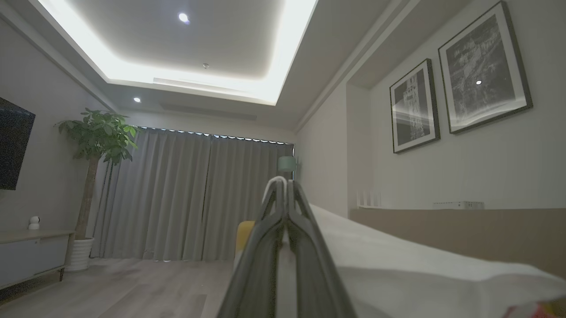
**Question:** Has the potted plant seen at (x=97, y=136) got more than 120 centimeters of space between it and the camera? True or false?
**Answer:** true

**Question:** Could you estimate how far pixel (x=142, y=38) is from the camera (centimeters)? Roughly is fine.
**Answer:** I'd say 227 centimeters.

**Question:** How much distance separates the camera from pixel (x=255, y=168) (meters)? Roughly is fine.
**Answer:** Looks like 3.87 meters.

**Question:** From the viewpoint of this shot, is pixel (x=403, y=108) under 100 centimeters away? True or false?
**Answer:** false

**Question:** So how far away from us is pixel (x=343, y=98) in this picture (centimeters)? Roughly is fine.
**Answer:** It's roughly 224 centimeters from the lens.

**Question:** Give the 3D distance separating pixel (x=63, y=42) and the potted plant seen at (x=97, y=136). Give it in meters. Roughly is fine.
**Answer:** Close to 1.03 meters.

